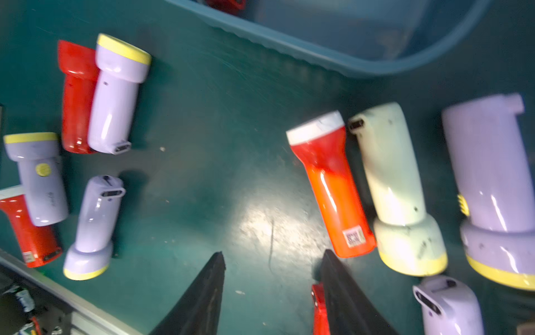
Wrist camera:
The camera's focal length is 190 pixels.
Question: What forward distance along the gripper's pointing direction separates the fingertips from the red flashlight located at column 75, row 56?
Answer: 6.5 inches

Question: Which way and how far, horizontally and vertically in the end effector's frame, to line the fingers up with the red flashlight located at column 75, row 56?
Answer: 8.4 inches left and 3.6 inches up

